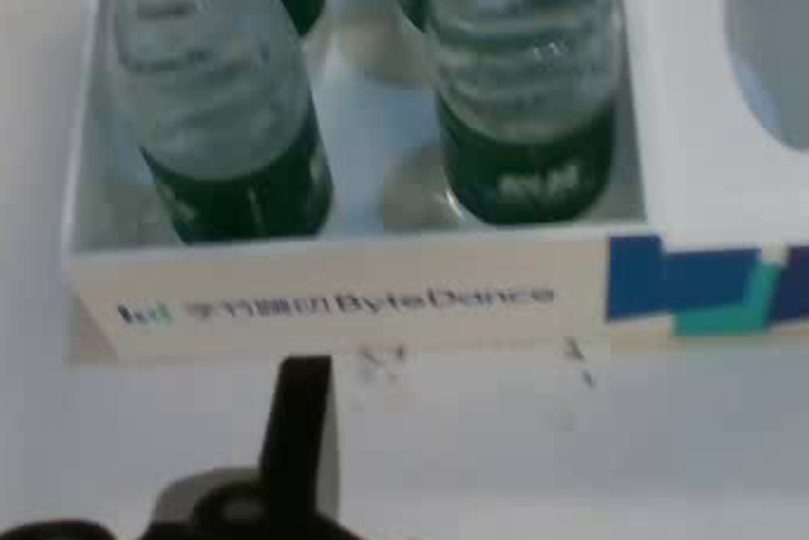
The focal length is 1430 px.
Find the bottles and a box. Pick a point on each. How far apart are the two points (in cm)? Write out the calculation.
Bottles: pixel (514, 31), depth: about 41.1 cm
Box: pixel (339, 306), depth: about 49.2 cm
Offset across the image: about 10.3 cm
Depth offset = 49.2 - 41.1 = 8.1 cm
Total distance = sqrt(offset across the image^2 + depth offset^2) = sqrt(10.3^2 + 8.1^2) = 13.1 cm
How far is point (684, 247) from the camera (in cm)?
44.9
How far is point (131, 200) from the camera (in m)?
0.548
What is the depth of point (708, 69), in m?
0.472
